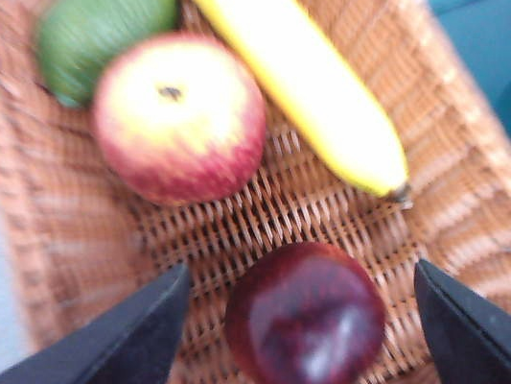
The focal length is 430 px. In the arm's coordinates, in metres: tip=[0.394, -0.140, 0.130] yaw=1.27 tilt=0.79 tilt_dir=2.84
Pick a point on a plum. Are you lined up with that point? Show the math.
Plum: at (306, 317)
Going straight down, the gripper lands at: (307, 292)
Gap right in the picture: about 0.000 m
Gap up in the picture: about -0.008 m
Picture right, in the arm's axes = (cos(yaw), sin(yaw)) = (cos(1.27), sin(1.27)) = (0.296, 0.955)
Picture up, in the arm's axes = (-sin(yaw), cos(yaw)) = (-0.955, 0.296)
Move = gap right * picture right + gap up * picture up = 0.000 * (0.296, 0.955) + (-0.008) * (-0.955, 0.296) = (0.008, -0.002) m
New position = tip + move = (0.394, -0.140) + (0.008, -0.002) = (0.402, -0.142) m
Length of the move = sqrt(0.008^2 + (-0.002)^2) = 0.008 m
Lined up (within 0.02 m)? 0.008 < 0.02, so yes
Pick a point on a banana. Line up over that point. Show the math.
Banana: at (282, 58)
Going straight down, the gripper lands at: (307, 292)
Gap right in the picture: about -0.009 m
Gap up in the picture: about 0.108 m
Picture right, in the arm's axes = (cos(yaw), sin(yaw)) = (cos(1.27), sin(1.27)) = (0.296, 0.955)
Picture up, in the arm's axes = (-sin(yaw), cos(yaw)) = (-0.955, 0.296)
Move = gap right * picture right + gap up * picture up = -0.009 * (0.296, 0.955) + 0.108 * (-0.955, 0.296) = (-0.106, 0.023) m
New position = tip + move = (0.394, -0.140) + (-0.106, 0.023) = (0.288, -0.117) m
Length of the move = sqrt((-0.106)^2 + 0.023^2) = 0.108 m
Lined up to begin with (within 0.02 m)? 0.108 >= 0.02, so no
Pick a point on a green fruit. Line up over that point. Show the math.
Green fruit: at (106, 18)
Going straight down, the gripper lands at: (307, 292)
Gap right in the picture: about -0.088 m
Gap up in the picture: about 0.120 m
Picture right, in the arm's axes = (cos(yaw), sin(yaw)) = (cos(1.27), sin(1.27)) = (0.296, 0.955)
Picture up, in the arm's axes = (-sin(yaw), cos(yaw)) = (-0.955, 0.296)
Move = gap right * picture right + gap up * picture up = -0.088 * (0.296, 0.955) + 0.120 * (-0.955, 0.296) = (-0.141, -0.049) m
New position = tip + move = (0.394, -0.140) + (-0.141, -0.049) = (0.253, -0.189) m
Length of the move = sqrt((-0.141)^2 + (-0.049)^2) = 0.149 m
Lined up to begin with (within 0.02 m)? 0.149 >= 0.02, so no
